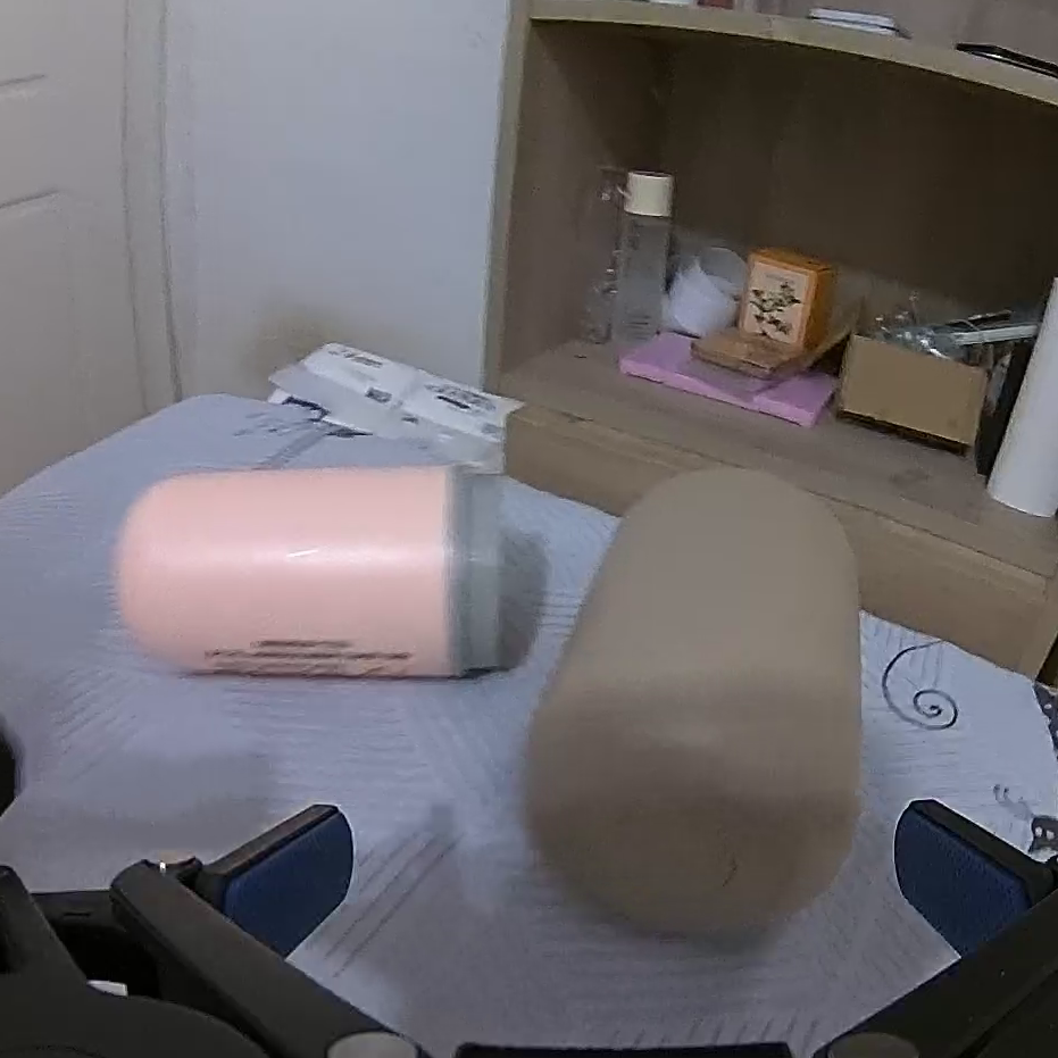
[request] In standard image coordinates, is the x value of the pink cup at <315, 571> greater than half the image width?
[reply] no
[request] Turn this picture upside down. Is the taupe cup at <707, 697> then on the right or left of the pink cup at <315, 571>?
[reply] left
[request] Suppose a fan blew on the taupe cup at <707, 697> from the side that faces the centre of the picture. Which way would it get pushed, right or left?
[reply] right
